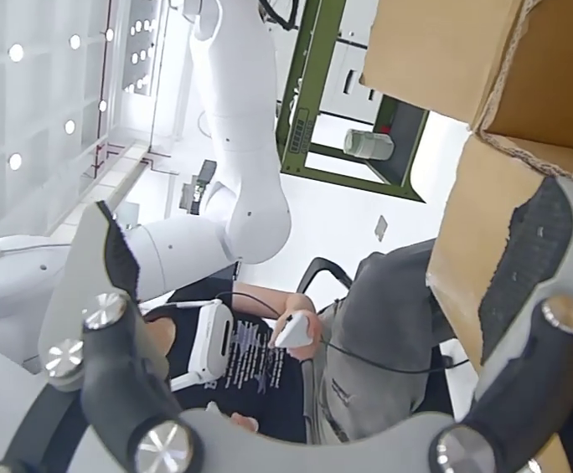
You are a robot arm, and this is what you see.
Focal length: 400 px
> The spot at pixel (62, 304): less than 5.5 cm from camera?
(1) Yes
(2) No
(2) No
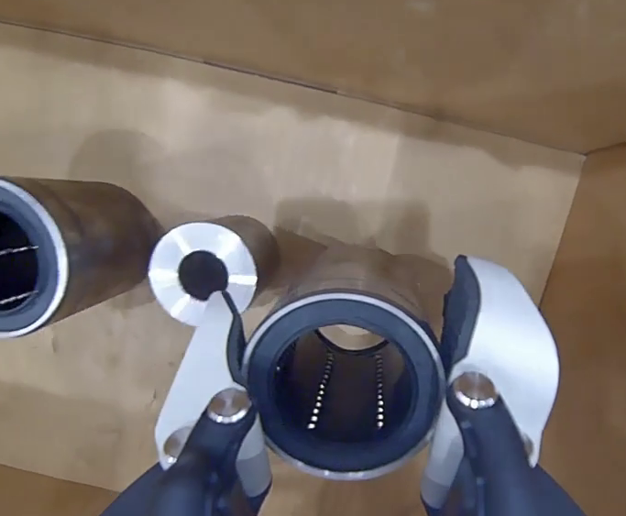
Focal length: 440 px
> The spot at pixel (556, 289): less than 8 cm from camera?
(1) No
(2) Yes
(1) No
